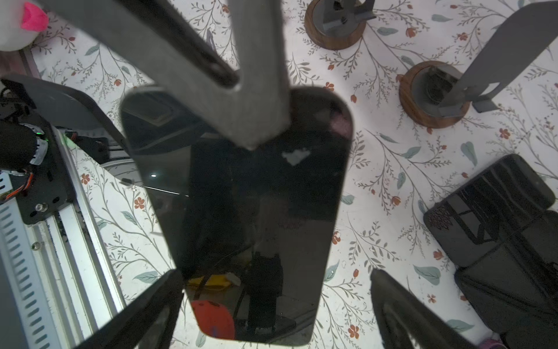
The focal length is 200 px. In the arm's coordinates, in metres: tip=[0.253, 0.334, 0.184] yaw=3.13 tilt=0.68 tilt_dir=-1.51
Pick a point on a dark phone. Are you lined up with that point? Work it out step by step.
Dark phone: at (493, 207)
Spot straight below the gripper: (275, 280)
Gap right in the image ≈ 0.264 m
Gap up in the image ≈ 0.033 m
Image right, in the arm's axes = (cos(yaw), sin(yaw)) = (cos(3.13), sin(3.13)) = (-1.000, 0.012)
Image up, in the arm's axes = (-sin(yaw), cos(yaw)) = (-0.012, -1.000)
Move = gap right × image right + gap up × image up = 0.264 × (-1.000, 0.012) + 0.033 × (-0.012, -1.000) = (-0.264, -0.030) m
Goal = tip + move = (0.253, 0.334) + (-0.264, -0.030) = (-0.011, 0.304) m
Distance to move = √((-0.264)² + (-0.030)²) = 0.266 m
Lined up (within 0.02 m)? 0.266 ≥ 0.02, so no
